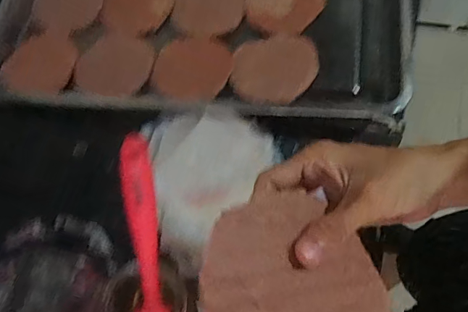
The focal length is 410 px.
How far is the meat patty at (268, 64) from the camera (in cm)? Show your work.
Edges: (231, 71), (318, 71)
True size: about 11.3 cm
Size in pixels = 318 - 231 = 87 px
Distance = focal length * true size / size in pixels = 410 * 11.3 / 87 = 53.3 cm
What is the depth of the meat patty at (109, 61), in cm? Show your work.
Edges: (75, 65), (153, 65)
True size: about 11.0 cm
Size in pixels = 153 - 75 = 78 px
Distance = focal length * true size / size in pixels = 410 * 11.0 / 78 = 57.8 cm
